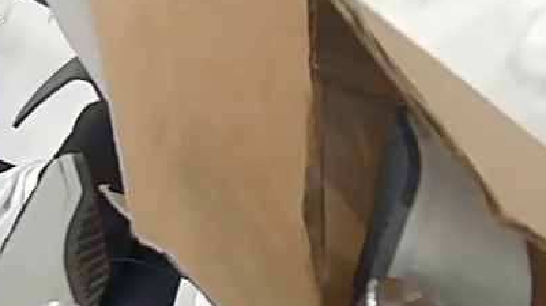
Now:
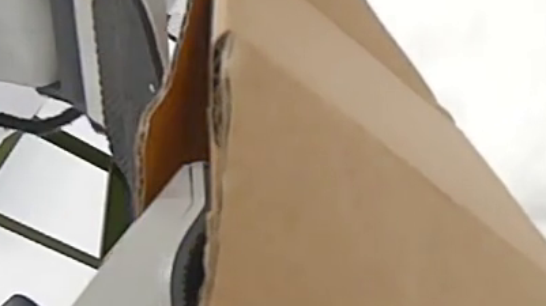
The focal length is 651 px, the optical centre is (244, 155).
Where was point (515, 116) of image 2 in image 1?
out of view
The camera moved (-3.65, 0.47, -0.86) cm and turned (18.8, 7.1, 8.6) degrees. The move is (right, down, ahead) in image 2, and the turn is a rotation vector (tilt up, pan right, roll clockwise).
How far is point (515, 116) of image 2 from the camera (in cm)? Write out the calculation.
Match in image 1: out of view, so can't triangulate
Depth: about 36.7 cm
